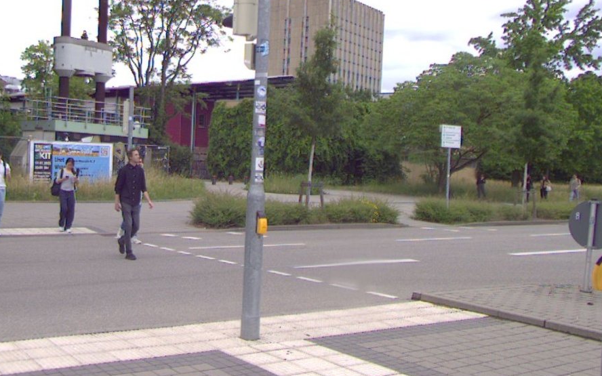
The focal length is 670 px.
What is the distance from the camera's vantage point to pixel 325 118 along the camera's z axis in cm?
2020

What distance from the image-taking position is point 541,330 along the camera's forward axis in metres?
7.02

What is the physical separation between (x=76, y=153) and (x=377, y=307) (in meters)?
19.3

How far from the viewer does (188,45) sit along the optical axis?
54621 mm

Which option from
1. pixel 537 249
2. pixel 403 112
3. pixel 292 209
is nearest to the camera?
pixel 537 249

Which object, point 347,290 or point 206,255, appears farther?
point 206,255

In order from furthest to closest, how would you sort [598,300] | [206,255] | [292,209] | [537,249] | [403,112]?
1. [403,112]
2. [292,209]
3. [537,249]
4. [206,255]
5. [598,300]

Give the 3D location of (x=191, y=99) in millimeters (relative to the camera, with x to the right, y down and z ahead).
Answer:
(-11250, -8802, 67686)

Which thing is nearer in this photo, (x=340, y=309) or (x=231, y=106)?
(x=340, y=309)

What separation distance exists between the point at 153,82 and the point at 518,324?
52.9 meters

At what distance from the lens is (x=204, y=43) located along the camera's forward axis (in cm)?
5166

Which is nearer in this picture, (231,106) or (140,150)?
(140,150)

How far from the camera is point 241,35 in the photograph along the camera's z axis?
596 centimetres

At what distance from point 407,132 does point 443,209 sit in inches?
534

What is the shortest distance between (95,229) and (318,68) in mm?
8480

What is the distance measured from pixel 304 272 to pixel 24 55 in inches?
1934

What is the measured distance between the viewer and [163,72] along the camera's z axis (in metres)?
56.4

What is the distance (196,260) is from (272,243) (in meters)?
3.33

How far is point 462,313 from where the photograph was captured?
304 inches

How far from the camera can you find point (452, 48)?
4148 centimetres

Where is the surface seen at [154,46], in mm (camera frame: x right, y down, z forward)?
(-11516, -10817, 51638)

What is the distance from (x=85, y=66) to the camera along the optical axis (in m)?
32.5

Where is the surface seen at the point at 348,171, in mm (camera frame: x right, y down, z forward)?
(3212, -1110, 48499)
